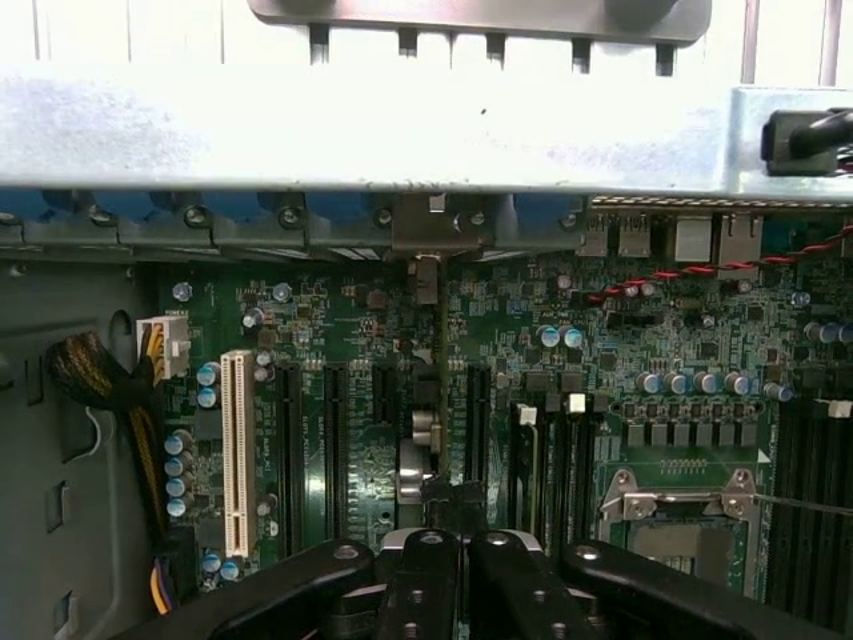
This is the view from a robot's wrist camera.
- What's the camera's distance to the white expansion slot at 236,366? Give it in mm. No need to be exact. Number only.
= 210
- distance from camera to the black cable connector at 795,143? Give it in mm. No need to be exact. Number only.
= 76
